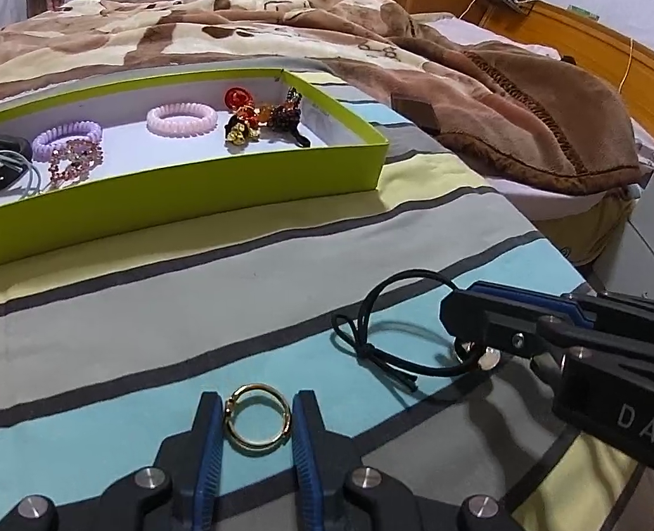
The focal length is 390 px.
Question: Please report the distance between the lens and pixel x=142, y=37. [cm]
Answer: roughly 68.9cm

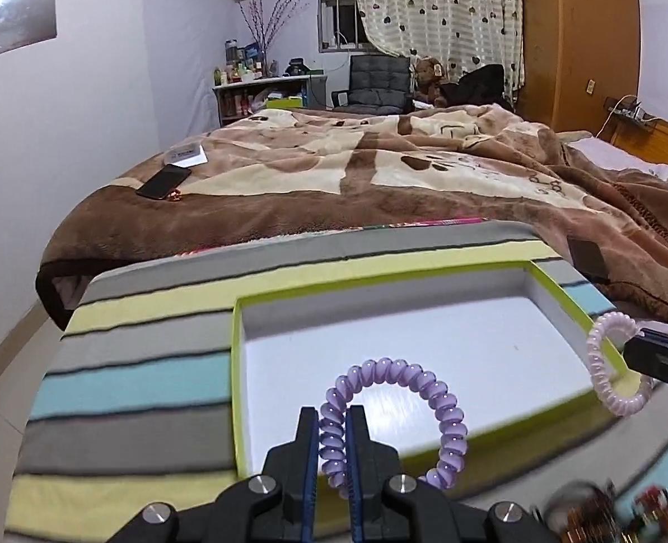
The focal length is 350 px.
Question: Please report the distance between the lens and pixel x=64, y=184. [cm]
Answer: roughly 115.1cm

